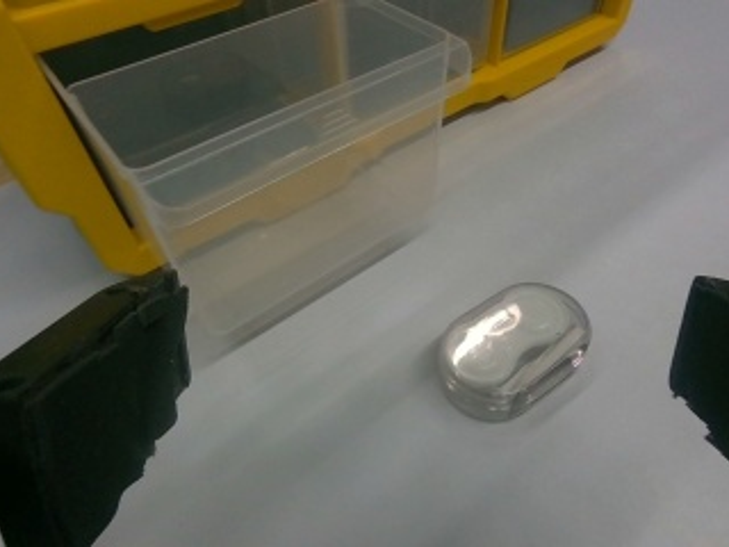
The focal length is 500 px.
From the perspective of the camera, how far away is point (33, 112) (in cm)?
16.7

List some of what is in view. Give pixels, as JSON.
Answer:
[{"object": "small clear case", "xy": [515, 352]}]

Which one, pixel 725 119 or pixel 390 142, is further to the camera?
pixel 725 119

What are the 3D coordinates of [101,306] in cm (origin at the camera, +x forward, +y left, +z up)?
(7.6, 4.0, -0.5)

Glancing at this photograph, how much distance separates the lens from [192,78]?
189 millimetres

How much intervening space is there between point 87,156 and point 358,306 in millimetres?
123

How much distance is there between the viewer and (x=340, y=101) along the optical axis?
149 millimetres

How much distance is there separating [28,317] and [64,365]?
207 millimetres

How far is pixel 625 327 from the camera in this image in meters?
0.21

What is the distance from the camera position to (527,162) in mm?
288

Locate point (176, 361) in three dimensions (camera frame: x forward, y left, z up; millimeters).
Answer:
(84, 31, -15)

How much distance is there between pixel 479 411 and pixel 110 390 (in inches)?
5.67

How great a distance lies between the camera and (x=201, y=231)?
157mm

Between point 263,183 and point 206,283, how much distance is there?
0.154ft

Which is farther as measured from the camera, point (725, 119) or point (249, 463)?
point (725, 119)

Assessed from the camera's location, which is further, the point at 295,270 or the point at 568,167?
the point at 568,167

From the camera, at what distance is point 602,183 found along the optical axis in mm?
272

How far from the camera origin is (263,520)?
169 mm
